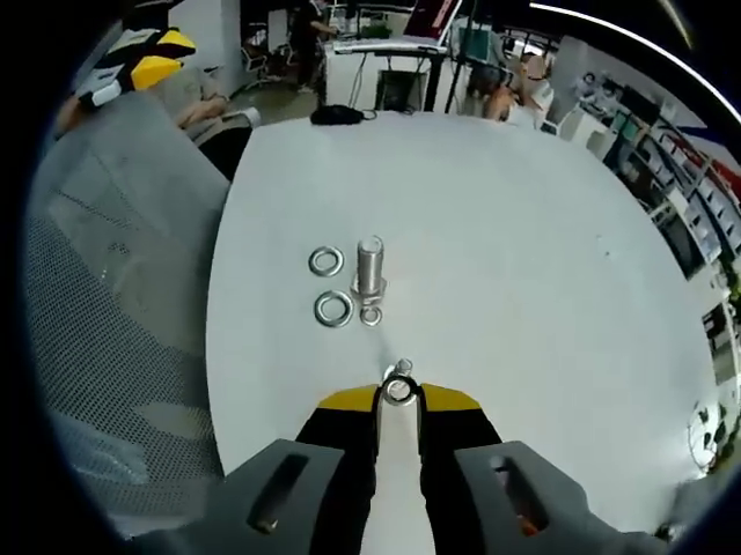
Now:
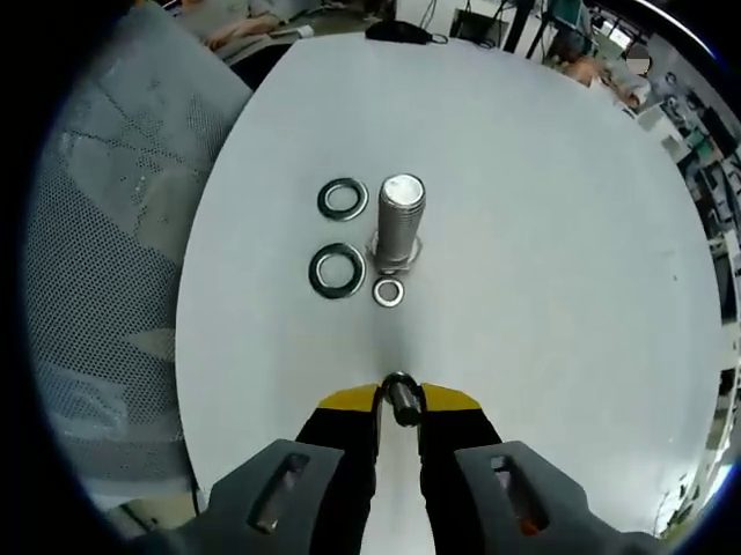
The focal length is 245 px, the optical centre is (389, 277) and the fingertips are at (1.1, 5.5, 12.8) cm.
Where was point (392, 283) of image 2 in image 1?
[373, 309]
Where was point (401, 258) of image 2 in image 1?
[375, 290]
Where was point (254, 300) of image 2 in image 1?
[274, 339]
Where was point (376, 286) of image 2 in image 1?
[362, 313]
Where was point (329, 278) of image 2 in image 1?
[328, 313]
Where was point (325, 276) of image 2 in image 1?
[326, 313]
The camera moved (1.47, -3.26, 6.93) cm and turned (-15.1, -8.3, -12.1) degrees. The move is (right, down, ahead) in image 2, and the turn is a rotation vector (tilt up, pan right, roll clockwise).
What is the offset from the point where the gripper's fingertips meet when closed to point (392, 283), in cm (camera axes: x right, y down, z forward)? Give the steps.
Same point in image 1: (373, 309)
Lens distortion: small
Corrected for the turn = (373, 309) rotated by (15.1, 8.3, 12.1) degrees = (409, 244)
Parallax in y = 244 − 283 = -39 px
Pixels from centre = 244 − 277 = -33 px
Depth = (focal length × move down − pixels from centre × move ahead) ÷ parallax = (245 × (-3.26) − (-33) × 6.93) ÷ (-39) = (-798.7 − (-228.69)) ÷ (-39) = -570.01 ÷ (-39) = 14.6 cm
Right of the camera = (x − centre x) × depth ÷ focal length = (392 − 389) × 14.6 ÷ 245 = 0.2 cm
Down from the camera = (y − centre y) × depth ÷ focal length = (283 − 277) × 14.6 ÷ 245 = 0.4 cm
From the fingertips = (right, down, depth) − fingertips = (0.2, 0.4, 14.6) − (1.1, 5.5, 12.8) = (-0.9, -5.1, 1.8) cm
Between the fingers? no
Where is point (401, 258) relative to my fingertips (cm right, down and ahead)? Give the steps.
Same point in image 1: (375, 290)
Lens distortion: small
Corrected for the turn = (375, 290) rotated by (15.1, 8.3, 12.1) degrees = (415, 225)
Parallax in y = 225 − 258 = -33 px
Pixels from centre = 225 − 277 = -52 px
Depth = (focal length × move down − pixels from centre × move ahead) ÷ parallax = (245 × (-3.26) − (-52) × 6.93) ÷ (-33) = (-798.7 − (-360.36)) ÷ (-33) = -438.34 ÷ (-33) = 13.3 cm
Right of the camera = (x − centre x) × depth ÷ focal length = (401 − 389) × 13.3 ÷ 245 = 0.7 cm
Down from the camera = (y − centre y) × depth ÷ focal length = (258 − 277) × 13.3 ÷ 245 = -1.0 cm
From the fingertips = (right, down, depth) − fingertips = (0.7, -1.0, 13.3) − (1.1, 5.5, 12.8) = (-0.4, -6.5, 0.5) cm
Between the fingers? no
